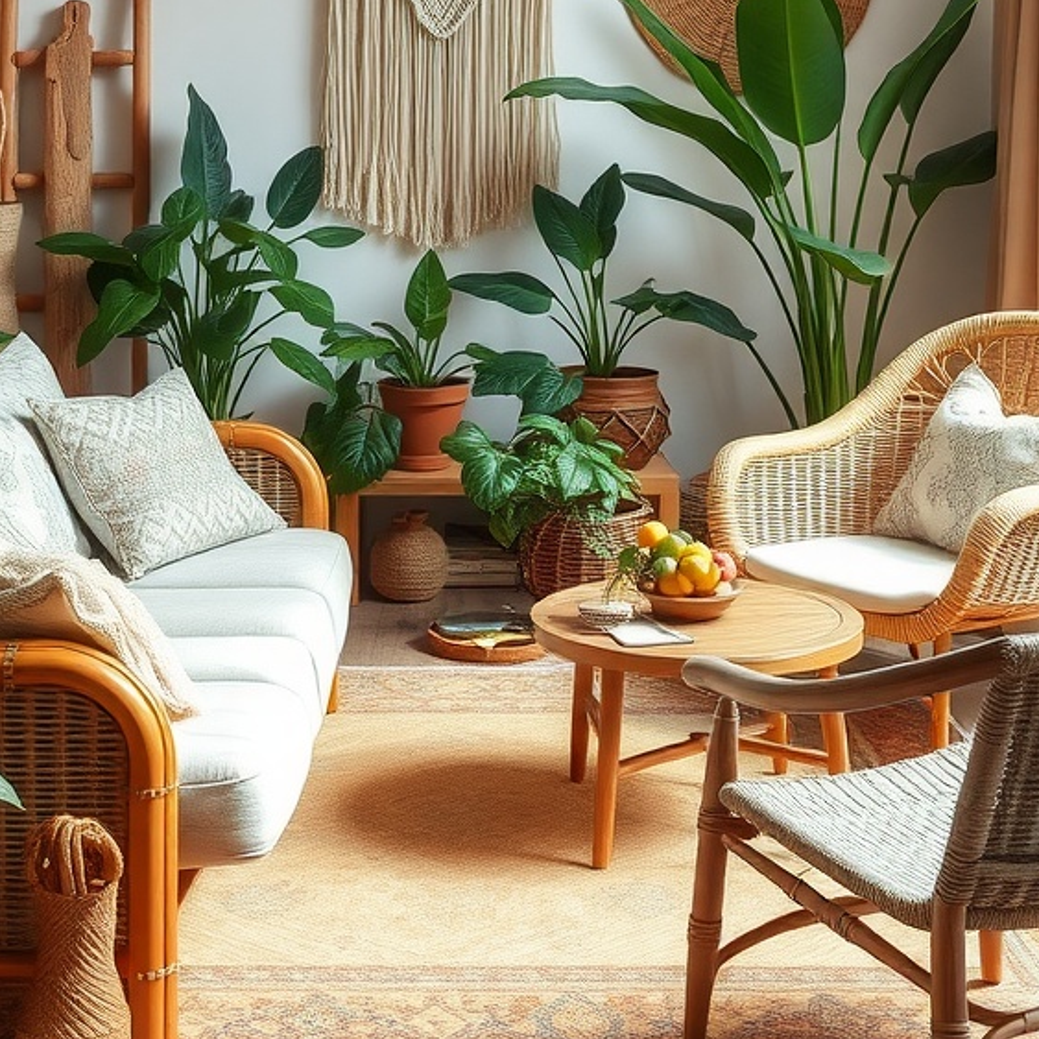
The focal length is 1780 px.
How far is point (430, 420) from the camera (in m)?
4.55
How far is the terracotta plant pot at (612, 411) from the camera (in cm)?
451.6
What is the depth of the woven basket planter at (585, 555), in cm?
434.8
